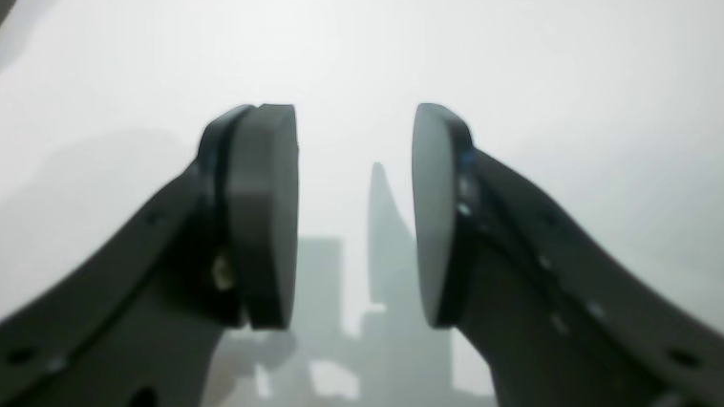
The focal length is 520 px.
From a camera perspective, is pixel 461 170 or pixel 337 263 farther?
pixel 337 263

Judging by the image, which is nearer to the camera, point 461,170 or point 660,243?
point 461,170

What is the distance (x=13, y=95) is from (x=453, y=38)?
0.442ft

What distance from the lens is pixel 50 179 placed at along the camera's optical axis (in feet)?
0.528

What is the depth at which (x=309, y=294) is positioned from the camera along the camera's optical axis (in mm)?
180

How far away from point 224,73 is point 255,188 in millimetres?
93

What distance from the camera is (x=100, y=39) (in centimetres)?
15.6

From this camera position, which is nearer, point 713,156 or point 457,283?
point 457,283

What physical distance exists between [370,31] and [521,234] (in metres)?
0.112

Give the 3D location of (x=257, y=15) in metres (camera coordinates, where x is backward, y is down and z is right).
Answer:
(-0.160, -0.058, -0.032)

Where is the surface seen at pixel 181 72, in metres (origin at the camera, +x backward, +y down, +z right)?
(-0.160, -0.040, -0.055)

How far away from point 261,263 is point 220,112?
9.3cm

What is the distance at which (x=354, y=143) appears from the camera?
0.171 metres

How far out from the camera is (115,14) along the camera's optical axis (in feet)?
0.507

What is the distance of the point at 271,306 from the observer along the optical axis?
90mm

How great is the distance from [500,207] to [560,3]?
126mm

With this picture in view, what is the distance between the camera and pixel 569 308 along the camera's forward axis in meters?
0.061

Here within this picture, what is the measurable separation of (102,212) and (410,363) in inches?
4.49

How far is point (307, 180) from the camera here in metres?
0.171

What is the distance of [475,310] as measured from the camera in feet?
0.290

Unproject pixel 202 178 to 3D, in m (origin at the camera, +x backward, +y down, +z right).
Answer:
(-0.083, -0.004, -0.025)
